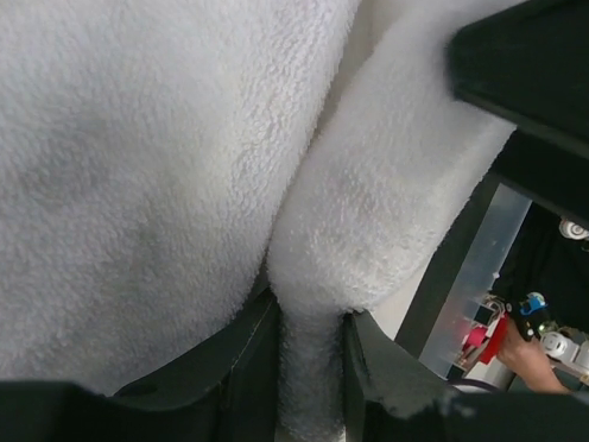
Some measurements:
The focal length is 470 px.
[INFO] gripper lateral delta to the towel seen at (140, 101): Left: 3.2 centimetres.
